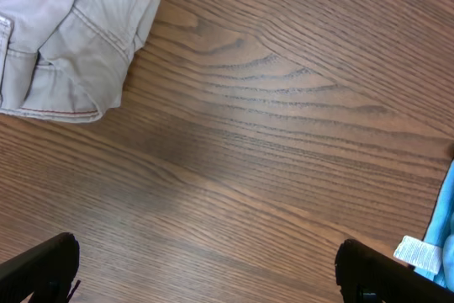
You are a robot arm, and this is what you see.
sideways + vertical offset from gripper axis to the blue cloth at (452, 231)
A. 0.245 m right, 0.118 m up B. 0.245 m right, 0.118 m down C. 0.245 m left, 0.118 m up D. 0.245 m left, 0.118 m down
B.
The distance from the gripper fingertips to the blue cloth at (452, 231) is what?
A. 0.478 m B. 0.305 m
B.
